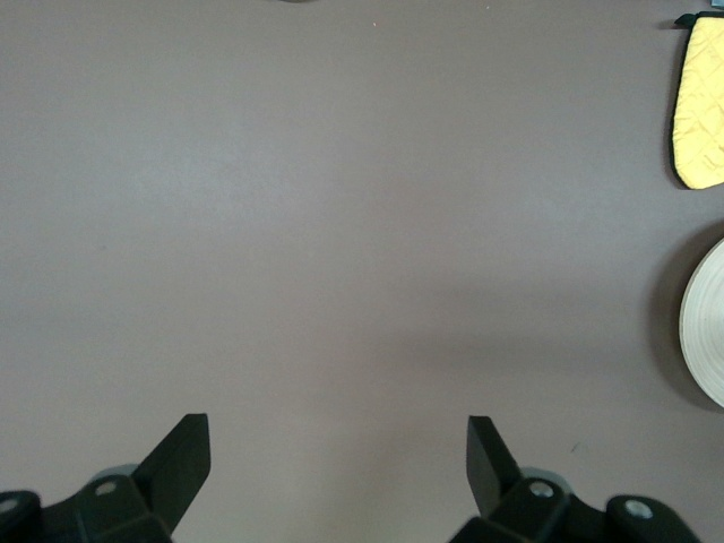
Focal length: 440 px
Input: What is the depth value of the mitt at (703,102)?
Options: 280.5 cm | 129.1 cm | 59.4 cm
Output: 59.4 cm
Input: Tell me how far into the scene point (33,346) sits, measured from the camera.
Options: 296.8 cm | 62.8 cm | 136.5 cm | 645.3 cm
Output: 62.8 cm
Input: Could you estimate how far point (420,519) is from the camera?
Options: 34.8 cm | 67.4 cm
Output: 67.4 cm
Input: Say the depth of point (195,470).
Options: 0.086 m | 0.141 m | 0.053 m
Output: 0.141 m
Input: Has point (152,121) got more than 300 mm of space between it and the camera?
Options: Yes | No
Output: Yes
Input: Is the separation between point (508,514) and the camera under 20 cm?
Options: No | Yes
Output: Yes
